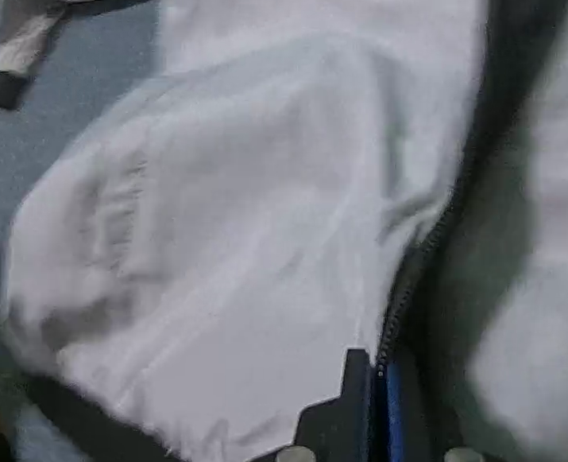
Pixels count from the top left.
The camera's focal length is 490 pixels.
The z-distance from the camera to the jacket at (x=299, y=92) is 178 millimeters.
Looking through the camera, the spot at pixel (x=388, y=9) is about 198 millimeters away.
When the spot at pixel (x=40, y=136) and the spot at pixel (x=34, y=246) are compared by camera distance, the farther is the spot at pixel (x=40, y=136).
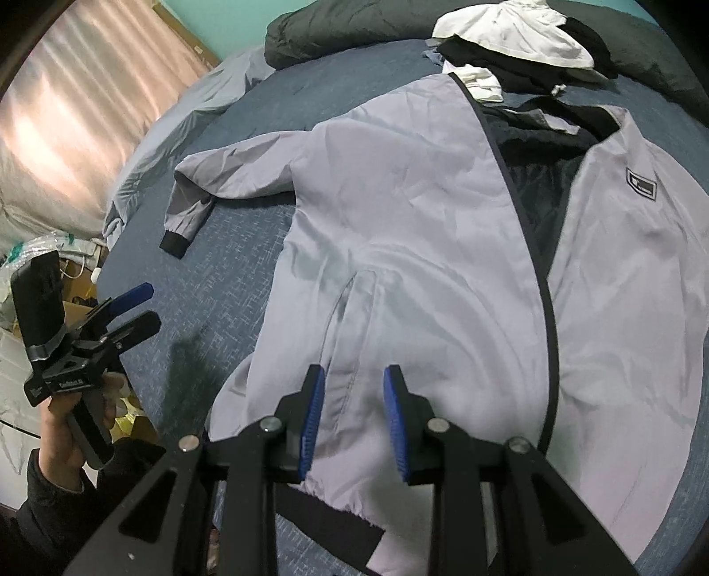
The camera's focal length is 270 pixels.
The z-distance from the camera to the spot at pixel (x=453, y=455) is 63 millimeters.
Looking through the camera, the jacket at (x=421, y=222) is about 225 millimeters away.
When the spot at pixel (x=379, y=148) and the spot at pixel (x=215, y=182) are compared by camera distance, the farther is the spot at pixel (x=215, y=182).
